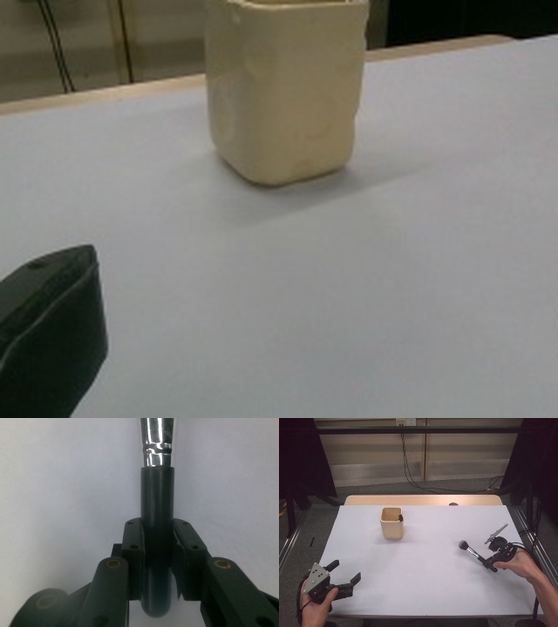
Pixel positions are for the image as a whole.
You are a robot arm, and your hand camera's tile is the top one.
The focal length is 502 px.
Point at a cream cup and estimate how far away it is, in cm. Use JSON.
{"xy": [287, 77], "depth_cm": 27.6}
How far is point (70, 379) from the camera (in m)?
0.078
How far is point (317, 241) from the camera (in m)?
0.277
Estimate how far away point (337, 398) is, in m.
0.193
